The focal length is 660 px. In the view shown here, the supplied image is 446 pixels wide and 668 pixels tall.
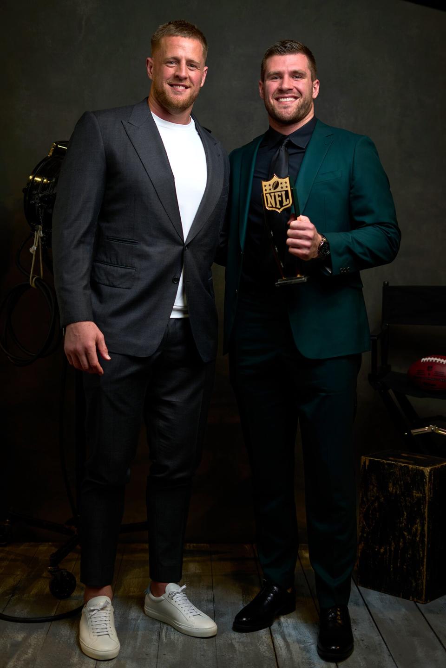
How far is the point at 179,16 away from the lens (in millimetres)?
2881

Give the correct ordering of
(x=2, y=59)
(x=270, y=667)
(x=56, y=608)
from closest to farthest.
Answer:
1. (x=270, y=667)
2. (x=56, y=608)
3. (x=2, y=59)

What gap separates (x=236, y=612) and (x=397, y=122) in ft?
7.19

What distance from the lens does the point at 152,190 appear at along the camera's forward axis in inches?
79.7

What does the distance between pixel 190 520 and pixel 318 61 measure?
2.18 metres

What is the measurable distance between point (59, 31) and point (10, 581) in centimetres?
230

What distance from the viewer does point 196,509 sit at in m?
3.07

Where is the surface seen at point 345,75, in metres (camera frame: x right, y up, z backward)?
(0.55, 1.16, -2.95)

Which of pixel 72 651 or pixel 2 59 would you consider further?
pixel 2 59

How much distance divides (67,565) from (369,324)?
171 cm

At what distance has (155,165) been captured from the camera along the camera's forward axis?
2029 mm

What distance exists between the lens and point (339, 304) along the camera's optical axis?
2096mm

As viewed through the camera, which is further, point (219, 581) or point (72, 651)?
point (219, 581)

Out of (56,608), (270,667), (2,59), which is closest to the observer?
(270,667)

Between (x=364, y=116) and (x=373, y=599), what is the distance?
6.72ft

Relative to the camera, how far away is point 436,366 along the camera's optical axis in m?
2.61

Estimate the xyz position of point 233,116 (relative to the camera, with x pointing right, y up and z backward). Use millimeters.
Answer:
(47, 975, -2938)

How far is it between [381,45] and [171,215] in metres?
1.57

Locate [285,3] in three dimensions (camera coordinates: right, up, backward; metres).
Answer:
(0.28, 1.47, -2.92)

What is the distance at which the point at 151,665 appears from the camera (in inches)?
77.6

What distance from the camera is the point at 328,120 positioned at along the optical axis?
294cm

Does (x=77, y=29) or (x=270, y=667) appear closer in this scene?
(x=270, y=667)

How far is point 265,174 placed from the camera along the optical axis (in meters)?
2.17
